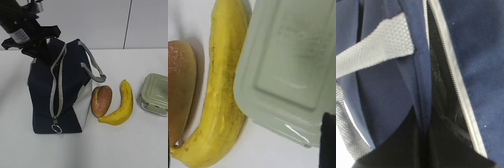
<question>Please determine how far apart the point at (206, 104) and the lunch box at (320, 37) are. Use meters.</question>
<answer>0.133</answer>
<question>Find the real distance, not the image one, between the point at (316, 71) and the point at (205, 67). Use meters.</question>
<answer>0.169</answer>
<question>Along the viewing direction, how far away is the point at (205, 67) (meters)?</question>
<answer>0.352</answer>
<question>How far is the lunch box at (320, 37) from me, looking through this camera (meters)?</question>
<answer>0.214</answer>
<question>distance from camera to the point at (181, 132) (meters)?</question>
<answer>0.339</answer>
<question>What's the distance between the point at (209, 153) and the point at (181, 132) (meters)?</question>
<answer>0.054</answer>
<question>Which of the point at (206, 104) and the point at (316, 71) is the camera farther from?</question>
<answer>point at (206, 104)</answer>
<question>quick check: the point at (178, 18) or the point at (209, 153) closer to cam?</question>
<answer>point at (209, 153)</answer>
